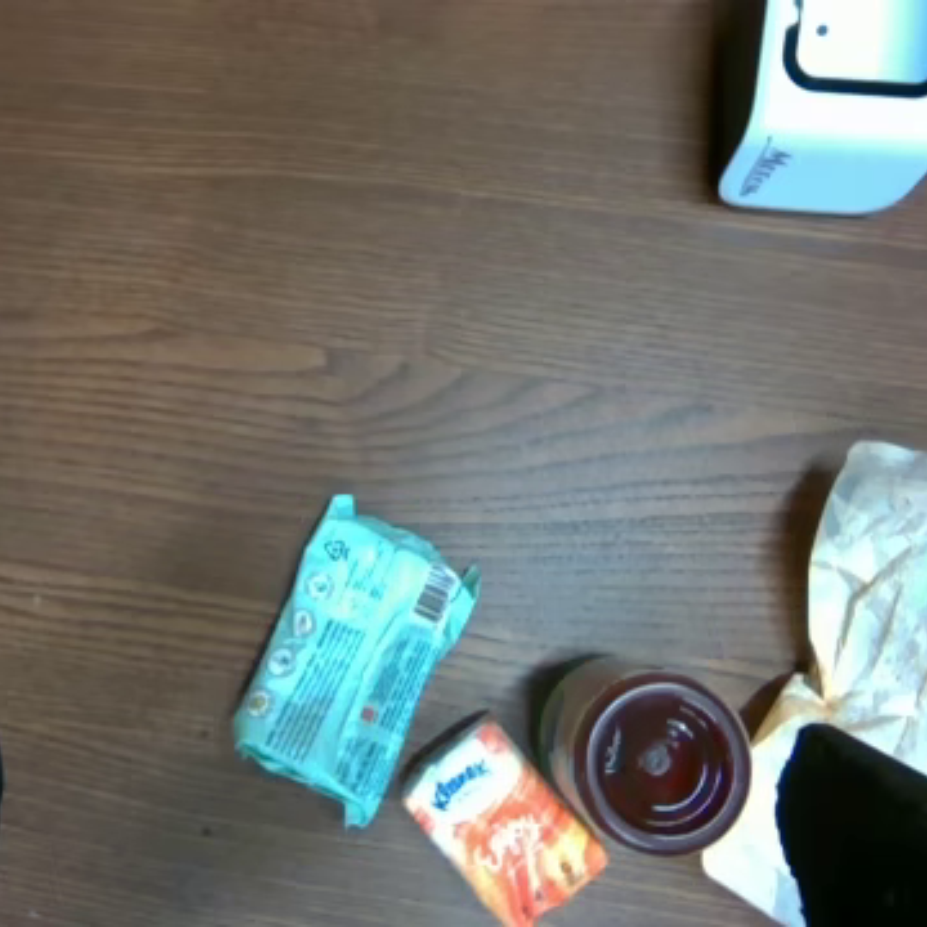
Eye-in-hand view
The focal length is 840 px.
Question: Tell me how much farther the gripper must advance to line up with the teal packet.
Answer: About 22.9 centimeters

